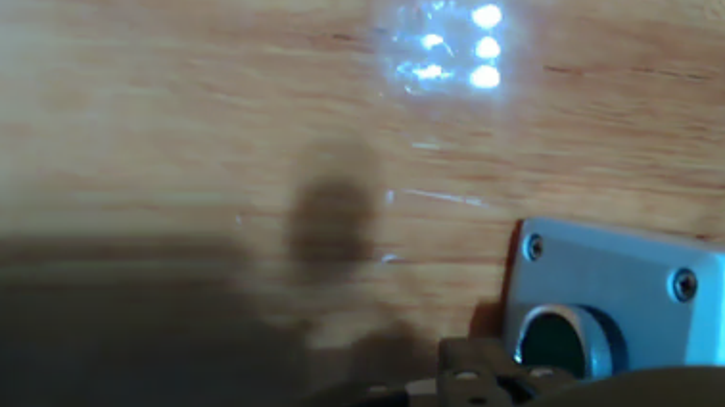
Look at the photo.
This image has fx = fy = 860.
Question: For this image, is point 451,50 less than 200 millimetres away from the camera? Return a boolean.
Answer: False

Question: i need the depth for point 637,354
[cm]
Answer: Depth: 22.4 centimetres.

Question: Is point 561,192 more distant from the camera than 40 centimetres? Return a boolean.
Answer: False

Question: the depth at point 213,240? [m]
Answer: Point 213,240 sits about 0.223 metres away.

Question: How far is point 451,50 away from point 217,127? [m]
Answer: Just about 0.075 metres.

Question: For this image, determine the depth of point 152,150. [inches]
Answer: Somewhere near 8.3 inches.

